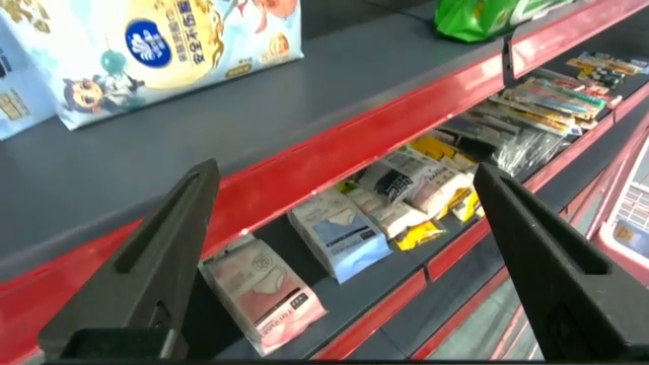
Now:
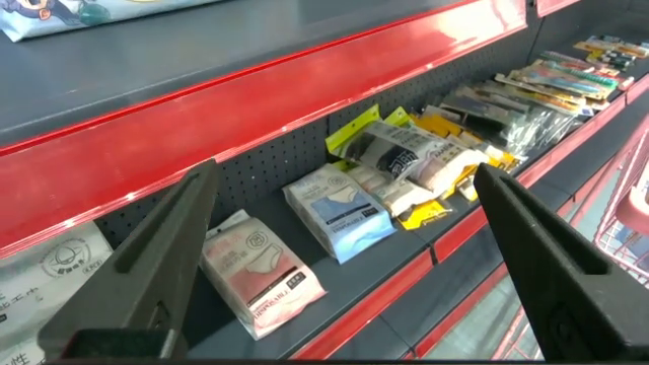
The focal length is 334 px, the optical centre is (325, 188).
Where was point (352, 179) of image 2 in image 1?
[351, 202]
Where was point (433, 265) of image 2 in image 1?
[427, 283]
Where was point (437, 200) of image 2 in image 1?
[431, 221]
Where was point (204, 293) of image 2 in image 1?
[214, 311]
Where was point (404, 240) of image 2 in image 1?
[399, 261]
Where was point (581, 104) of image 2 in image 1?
[570, 124]
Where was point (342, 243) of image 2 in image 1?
[341, 265]
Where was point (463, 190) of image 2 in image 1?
[456, 211]
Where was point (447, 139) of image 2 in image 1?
[441, 162]
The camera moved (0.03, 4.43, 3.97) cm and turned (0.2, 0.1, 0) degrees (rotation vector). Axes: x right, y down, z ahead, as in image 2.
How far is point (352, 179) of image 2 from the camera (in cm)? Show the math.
In image 1: (351, 202)
Lens distortion: small
Corrected for the turn = (351, 202) rotated by (-0.2, -0.1, 0) degrees = (350, 203)
Shift in y = 203 − 179 = 24 px
Pixels from centre = 203 − 188 = 15 px
Depth = (focal length × move down − pixels from centre × move ahead) / shift = (334 × 4.43 − 15 × 3.97) / 24 = (1479.62 − 59.55) / 24 = 1420.07 / 24 = 59.2 cm
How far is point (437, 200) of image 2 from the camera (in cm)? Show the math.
In image 1: (431, 221)
Lens distortion: small
Corrected for the turn = (431, 221) rotated by (-0.2, -0.1, 0) degrees = (430, 222)
Shift in y = 222 − 200 = 22 px
Pixels from centre = 222 − 188 = 34 px
Depth = (focal length × move down − pixels from centre × move ahead) / shift = (334 × 4.43 − 34 × 3.97) / 22 = (1479.62 − 134.98) / 22 = 1344.64 / 22 = 61.1 cm
